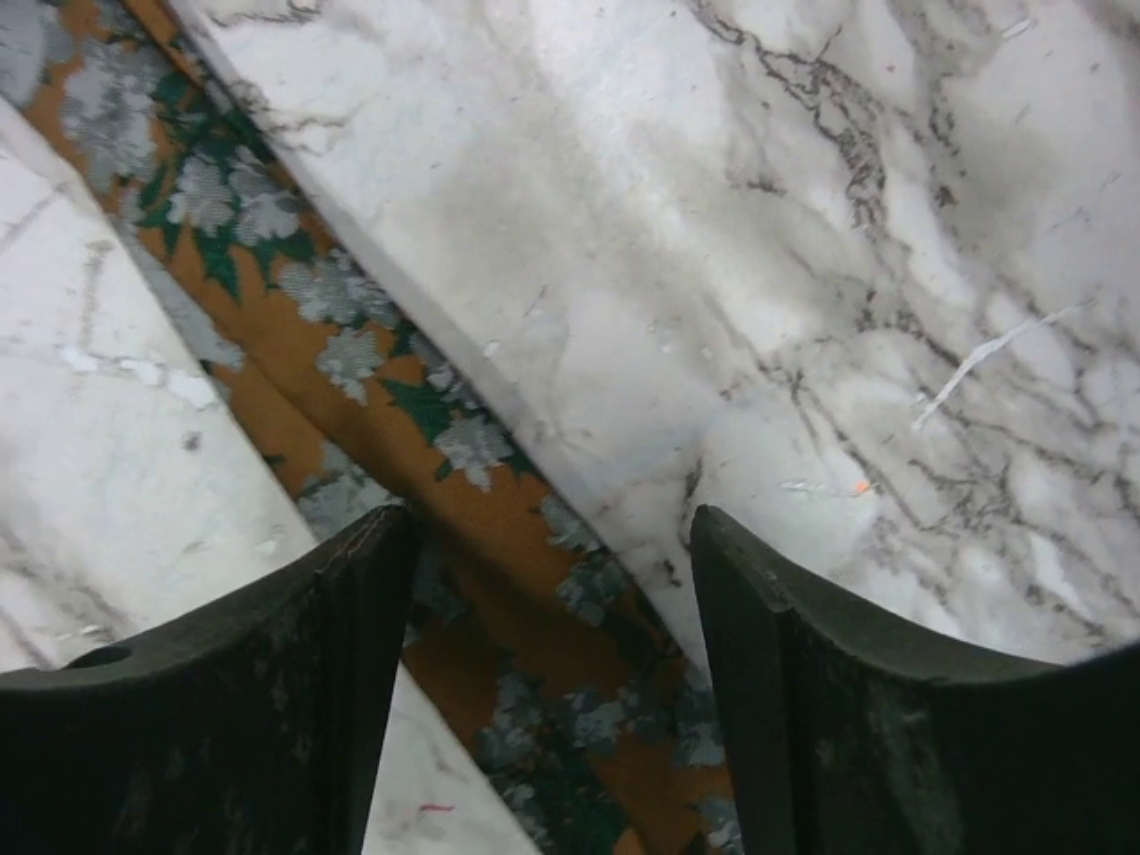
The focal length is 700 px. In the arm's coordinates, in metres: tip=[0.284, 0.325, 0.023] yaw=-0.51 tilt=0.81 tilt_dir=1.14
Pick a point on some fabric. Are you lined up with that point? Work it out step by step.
Fabric: at (540, 651)
Where the gripper would land, going straight down: (552, 518)
Offset right in the picture ≈ -0.004 m
Offset up in the picture ≈ -0.031 m
Picture right, in the arm's axes = (cos(yaw), sin(yaw)) = (cos(-0.51), sin(-0.51)) = (0.873, -0.488)
Picture up, in the arm's axes = (-sin(yaw), cos(yaw)) = (0.488, 0.873)
Move = offset right × picture right + offset up × picture up = -0.004 × (0.873, -0.488) + (-0.031) × (0.488, 0.873) = (-0.019, -0.025) m
Target = tip + move = (0.284, 0.325) + (-0.019, -0.025) = (0.265, 0.300) m
Length of the move = √((-0.019)² + (-0.025)²) = 0.031 m
Lined up (within 0.02 m)? 0.031 ≥ 0.02, so no
